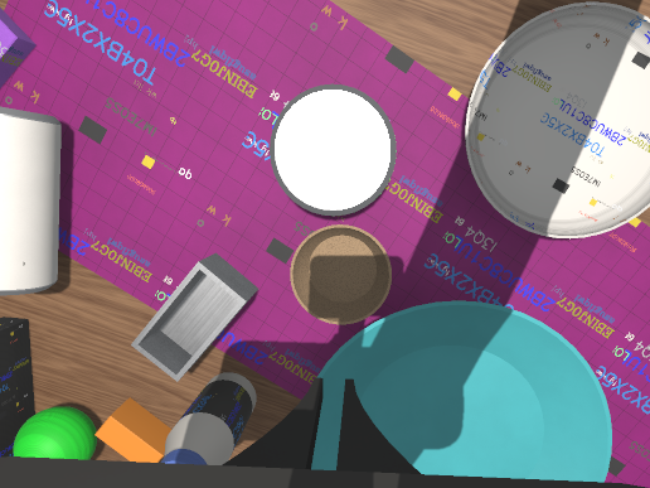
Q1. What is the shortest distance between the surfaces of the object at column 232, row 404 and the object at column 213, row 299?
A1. 0.7 inches.

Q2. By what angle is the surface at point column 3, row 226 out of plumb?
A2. 54°.

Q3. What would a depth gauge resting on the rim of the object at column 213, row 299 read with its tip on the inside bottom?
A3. 1.4 inches.

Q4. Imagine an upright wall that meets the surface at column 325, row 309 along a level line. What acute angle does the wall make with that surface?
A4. 19°.

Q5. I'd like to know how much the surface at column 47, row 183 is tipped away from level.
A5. 85°.

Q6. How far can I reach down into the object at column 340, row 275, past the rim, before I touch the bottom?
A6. 1.0 inches.

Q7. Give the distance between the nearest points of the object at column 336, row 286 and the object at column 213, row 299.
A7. 1.3 inches.

